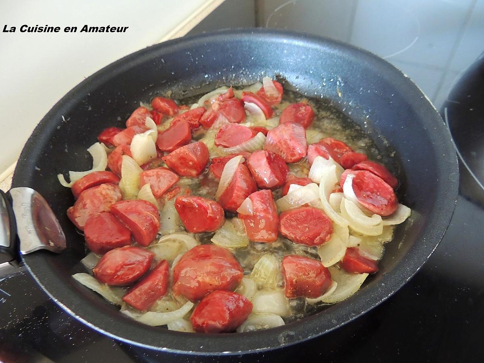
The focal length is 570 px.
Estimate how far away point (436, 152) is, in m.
0.324
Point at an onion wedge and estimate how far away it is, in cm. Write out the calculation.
Position in the image: (96, 165)
Opposite edges: (62, 185), (105, 151)
Apparent size = sqrt((105 - 62)**2 + (185 - 151)**2) = 55 px
Actual size ~ 3.7 cm
Depth = focal length * actual size / apparent size = 570 * 3.7 / 55 = 38.3 cm
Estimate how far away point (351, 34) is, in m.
0.493
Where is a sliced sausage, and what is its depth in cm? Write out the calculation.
Position in the image: (205, 272)
Opposite edges: (173, 280), (238, 263)
Apparent size = sqrt((238 - 173)**2 + (280 - 263)**2) = 67 px
Actual size ~ 3.7 cm
Depth = focal length * actual size / apparent size = 570 * 3.7 / 67 = 31.5 cm
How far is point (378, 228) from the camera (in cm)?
33.3
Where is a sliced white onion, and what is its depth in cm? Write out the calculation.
Position in the image: (160, 316)
Opposite edges: (123, 313), (191, 309)
Apparent size = sqrt((191 - 123)**2 + (313 - 309)**2) = 68 px
Actual size ~ 3.7 cm
Depth = focal length * actual size / apparent size = 570 * 3.7 / 68 = 31.0 cm
